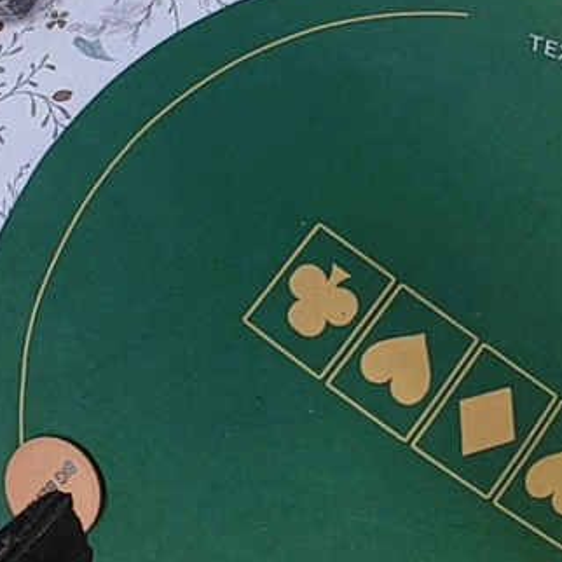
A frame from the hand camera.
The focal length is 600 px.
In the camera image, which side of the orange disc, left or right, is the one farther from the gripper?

Left

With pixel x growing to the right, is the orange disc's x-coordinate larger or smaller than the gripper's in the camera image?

Smaller

